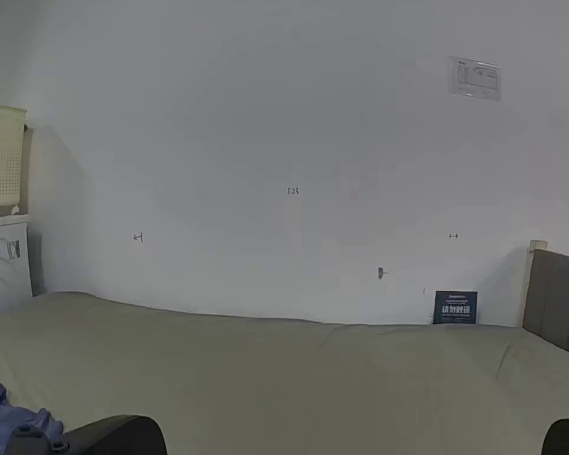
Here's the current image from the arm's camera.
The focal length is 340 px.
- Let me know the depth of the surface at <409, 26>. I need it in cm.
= 110.3
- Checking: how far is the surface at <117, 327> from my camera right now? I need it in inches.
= 39.7
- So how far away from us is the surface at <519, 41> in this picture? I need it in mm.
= 1027
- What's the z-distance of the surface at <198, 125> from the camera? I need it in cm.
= 124.9
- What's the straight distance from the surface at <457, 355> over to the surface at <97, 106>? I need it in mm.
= 1686
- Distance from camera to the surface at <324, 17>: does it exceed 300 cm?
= no
